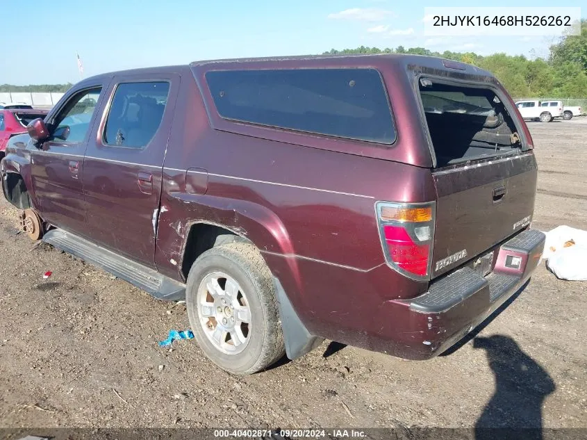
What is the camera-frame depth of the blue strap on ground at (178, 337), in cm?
361.1
